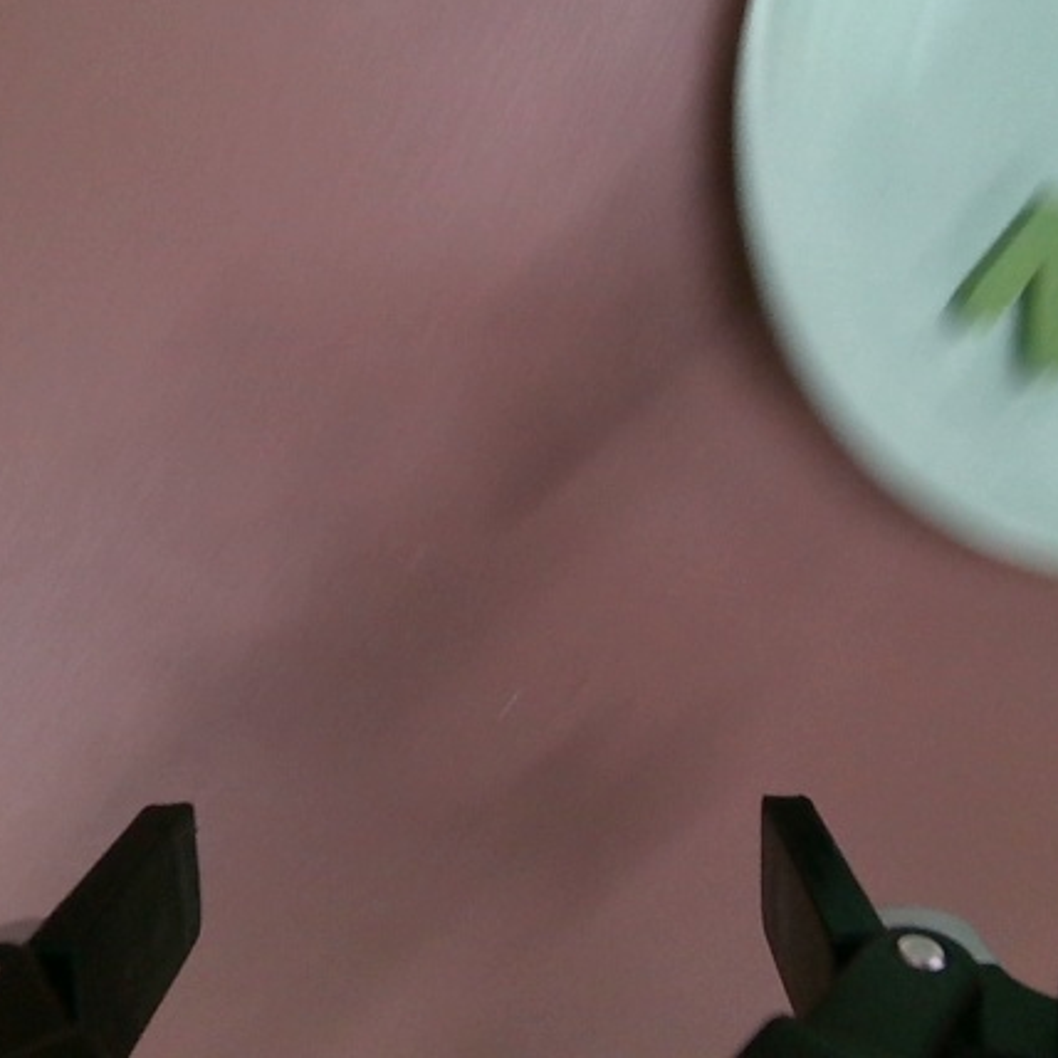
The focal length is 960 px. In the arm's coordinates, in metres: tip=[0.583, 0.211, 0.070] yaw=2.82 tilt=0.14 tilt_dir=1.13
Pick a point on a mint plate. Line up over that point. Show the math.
Mint plate: at (908, 438)
Going straight down, the gripper lands at: (499, 638)
Error right in the image ≈ 0.090 m
Error up in the image ≈ 0.052 m
Image right, in the arm's axes = (cos(yaw), sin(yaw)) = (cos(2.82), sin(2.82)) = (-0.949, 0.316)
Image up, in the arm's axes = (-sin(yaw), cos(yaw)) = (-0.316, -0.949)
Move = error right × image right + error up × image up = 0.090 × (-0.949, 0.316) + 0.052 × (-0.316, -0.949) = (-0.102, -0.021) m
Goal = tip + move = (0.583, 0.211) + (-0.102, -0.021) = (0.481, 0.190) m
Length of the move = √((-0.102)² + (-0.021)²) = 0.104 m
Lined up before the move (within 0.02 m)? 0.104 ≥ 0.02, so no
